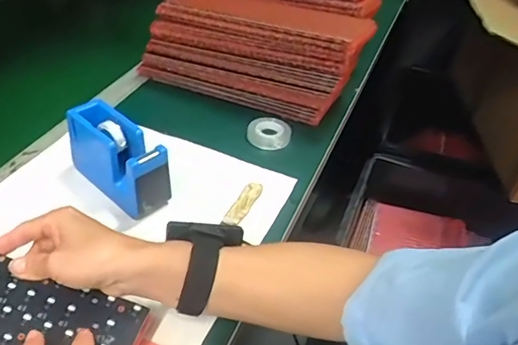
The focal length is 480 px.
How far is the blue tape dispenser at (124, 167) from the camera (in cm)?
52.7
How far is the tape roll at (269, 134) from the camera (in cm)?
63.4
